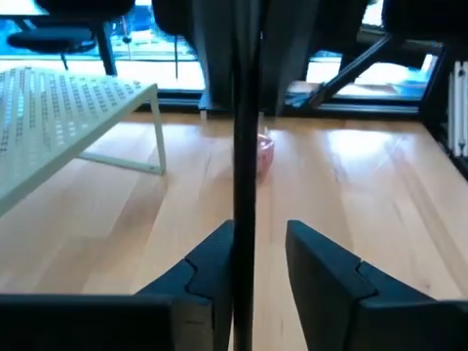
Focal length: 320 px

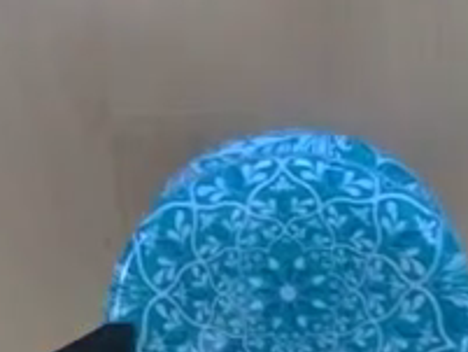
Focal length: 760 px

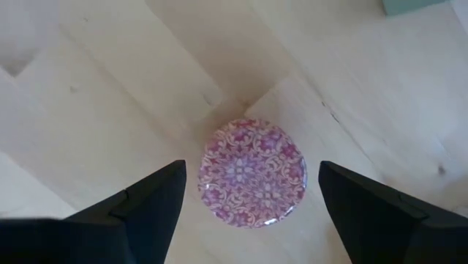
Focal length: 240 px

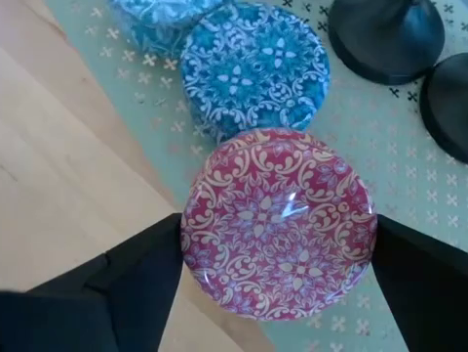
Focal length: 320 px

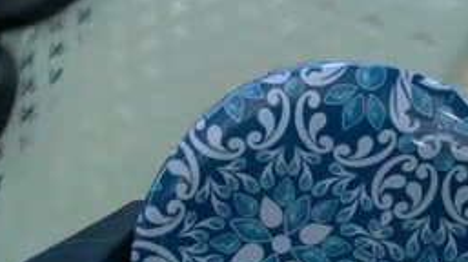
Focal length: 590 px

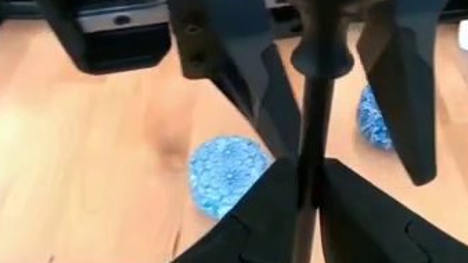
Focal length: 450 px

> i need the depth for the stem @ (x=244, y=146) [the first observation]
About 8 centimetres.
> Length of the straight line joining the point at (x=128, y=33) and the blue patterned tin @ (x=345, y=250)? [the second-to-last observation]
The distance is about 14 centimetres.
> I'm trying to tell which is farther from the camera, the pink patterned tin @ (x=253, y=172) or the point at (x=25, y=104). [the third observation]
The farther one is the point at (x=25, y=104).
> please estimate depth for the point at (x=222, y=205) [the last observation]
Around 33 centimetres.
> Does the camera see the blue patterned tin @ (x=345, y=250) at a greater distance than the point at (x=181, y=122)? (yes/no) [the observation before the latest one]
No
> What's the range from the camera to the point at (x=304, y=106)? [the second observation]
15 centimetres.
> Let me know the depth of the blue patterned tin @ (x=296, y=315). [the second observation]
About 11 centimetres from the camera.
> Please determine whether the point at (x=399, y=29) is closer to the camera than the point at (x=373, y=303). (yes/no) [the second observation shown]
No
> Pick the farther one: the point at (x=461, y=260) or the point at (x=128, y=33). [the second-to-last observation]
The point at (x=128, y=33) sits farther back.
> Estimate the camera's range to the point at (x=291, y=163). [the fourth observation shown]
Looks like 9 centimetres.
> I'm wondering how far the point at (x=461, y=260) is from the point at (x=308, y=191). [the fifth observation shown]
I'd say 2 centimetres.
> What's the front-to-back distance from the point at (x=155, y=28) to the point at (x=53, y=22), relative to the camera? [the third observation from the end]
Depth difference is 19 centimetres.
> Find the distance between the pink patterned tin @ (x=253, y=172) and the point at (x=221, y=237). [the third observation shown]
Around 9 centimetres.
